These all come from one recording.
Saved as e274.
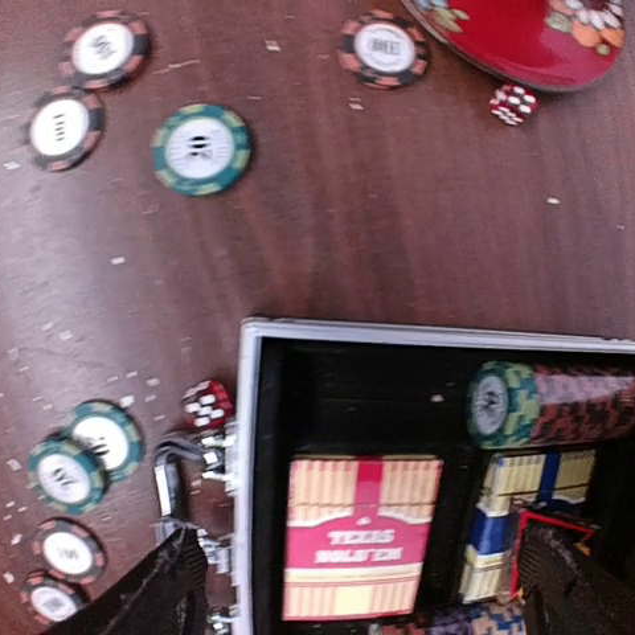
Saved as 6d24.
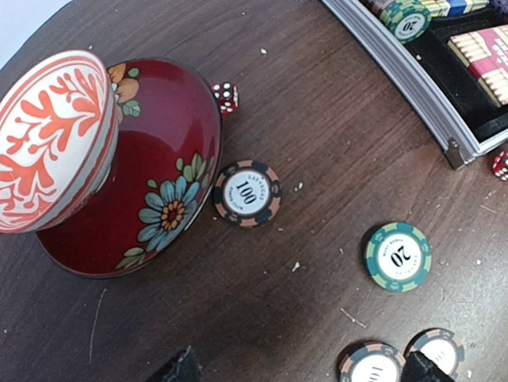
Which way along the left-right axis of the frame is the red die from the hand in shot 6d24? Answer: right
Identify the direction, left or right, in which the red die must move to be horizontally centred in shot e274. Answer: left
